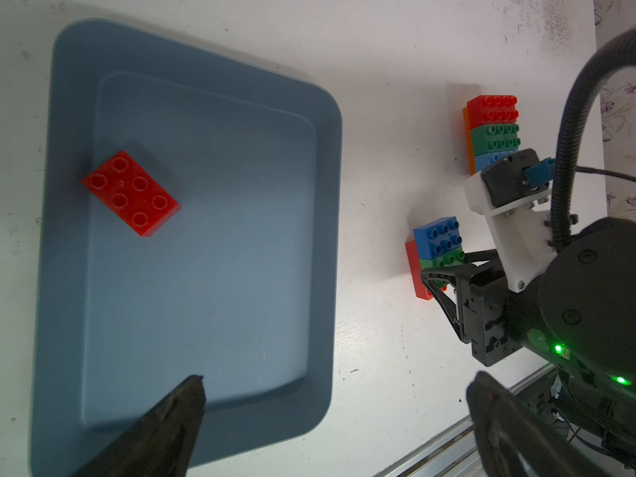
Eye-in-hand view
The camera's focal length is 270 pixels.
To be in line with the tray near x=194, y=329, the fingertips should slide 4.7 in to the left.
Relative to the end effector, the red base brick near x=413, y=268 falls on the right.
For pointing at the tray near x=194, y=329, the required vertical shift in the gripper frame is down.
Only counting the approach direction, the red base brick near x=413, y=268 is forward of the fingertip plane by 7.8 in.
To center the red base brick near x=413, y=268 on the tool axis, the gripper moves 3.4 in to the right and 3.4 in down.
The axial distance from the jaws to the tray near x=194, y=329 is 3.9 in.
